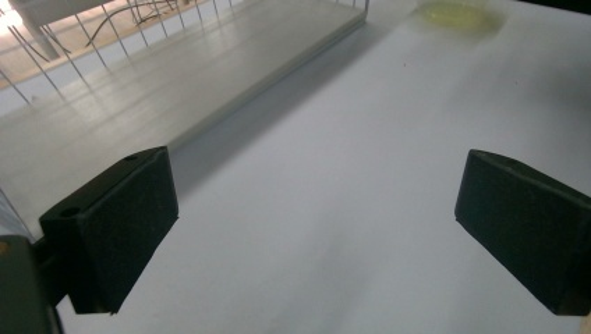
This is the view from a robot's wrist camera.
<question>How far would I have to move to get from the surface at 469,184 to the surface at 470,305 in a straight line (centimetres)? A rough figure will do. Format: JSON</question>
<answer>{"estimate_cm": 11}</answer>
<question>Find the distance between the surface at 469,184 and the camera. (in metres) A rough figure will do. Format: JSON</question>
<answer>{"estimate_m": 0.09}</answer>
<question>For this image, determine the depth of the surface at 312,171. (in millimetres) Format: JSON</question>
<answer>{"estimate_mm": 228}</answer>
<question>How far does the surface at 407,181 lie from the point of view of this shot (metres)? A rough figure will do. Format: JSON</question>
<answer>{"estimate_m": 0.22}</answer>
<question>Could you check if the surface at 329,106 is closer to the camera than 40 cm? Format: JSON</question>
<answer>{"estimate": true}</answer>
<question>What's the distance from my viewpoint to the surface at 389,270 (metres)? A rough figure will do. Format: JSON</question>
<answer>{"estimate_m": 0.18}</answer>
